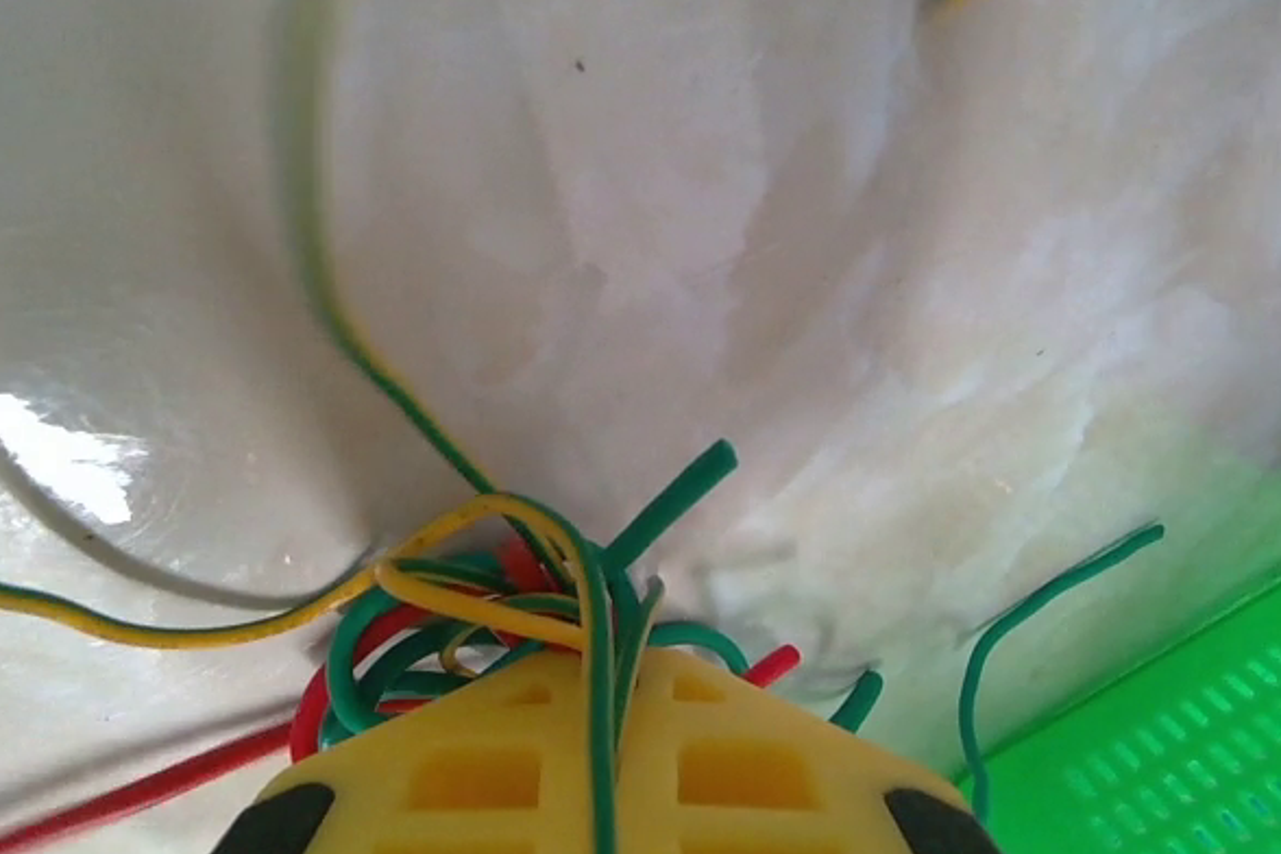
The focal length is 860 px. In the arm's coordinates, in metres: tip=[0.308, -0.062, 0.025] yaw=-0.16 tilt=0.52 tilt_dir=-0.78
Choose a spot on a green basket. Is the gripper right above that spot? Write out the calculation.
Green basket: pixel (1168, 785)
Spot straight below the gripper: (553, 581)
Offset right in the image ~ 0.152 m
Offset up in the image ~ -0.138 m
Image right, in the arm's axes = (cos(yaw), sin(yaw)) = (cos(-0.16), sin(-0.16)) = (0.987, -0.159)
Image up, in the arm's axes = (-sin(yaw), cos(yaw)) = (0.159, 0.987)
Move = offset right * image right + offset up * image up = 0.152 * (0.987, -0.159) + (-0.138) * (0.159, 0.987) = (0.128, -0.160) m
Target = tip + move = (0.308, -0.062) + (0.128, -0.160) = (0.436, -0.222) m
Length of the move = sqrt(0.128**2 + (-0.160)**2) = 0.205 m
Lined up (within 0.02 m)? 0.205 >= 0.02, so no
